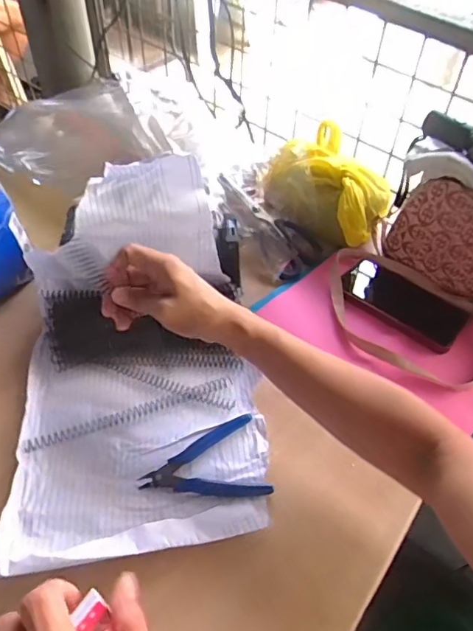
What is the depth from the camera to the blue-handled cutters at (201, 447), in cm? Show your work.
Edges: (139, 488), (251, 414)
Real size across the line of sight ≈ 13.0 cm
Size in pixels = √((251 − 139)² + (488 − 414)²) = 134 px
Focal length ≈ 500 px
Distance = focal length × real size / size in pixels = 500 × 13.0 / 134 = 48.5 cm
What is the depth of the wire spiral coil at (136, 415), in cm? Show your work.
Edges: (21, 439), (213, 396)
Real size across the line of sight ≈ 20.1 cm
Size in pixels = √((213 − 21)² + (439 − 396)²) = 197 px
Distance = focal length × real size / size in pixels = 500 × 20.1 / 197 = 51.0 cm
